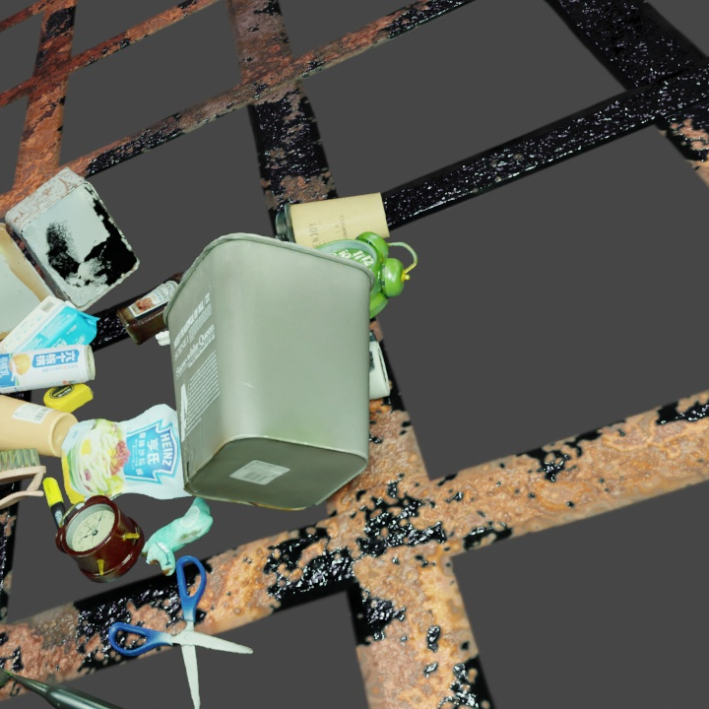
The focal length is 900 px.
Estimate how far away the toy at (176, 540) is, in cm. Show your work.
Opposite edges: (204, 500), (149, 564)
Actual size ≈ 9.1 cm
Size in pixels = sqrt((204 - 149)^2 + (564 - 500)^2) = 84 px
Distance from the camera = focal length * actual size / size in pixels = 900 * 9.1 / 84 = 97.5 cm
